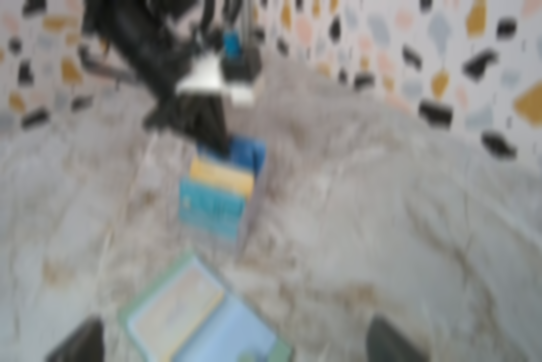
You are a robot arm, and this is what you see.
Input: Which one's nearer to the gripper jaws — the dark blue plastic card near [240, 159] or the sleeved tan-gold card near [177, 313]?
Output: Go with the sleeved tan-gold card.
